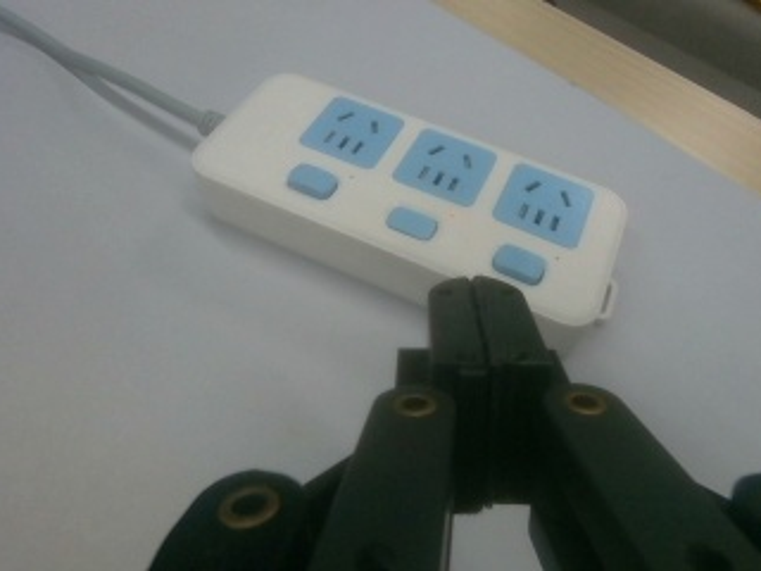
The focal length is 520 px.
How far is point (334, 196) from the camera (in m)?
0.20
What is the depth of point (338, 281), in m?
0.21
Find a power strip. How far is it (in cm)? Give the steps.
Location: (410, 198)
Opposite edges: (210, 134), (614, 282)
Size in the image = √((614 - 210)² + (282 - 134)²) = 430 px
Real size ≈ 16.8 cm
Depth = focal length × real size / size in the image = 520 × 16.8 / 430 = 20.3 cm
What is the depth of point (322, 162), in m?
0.20
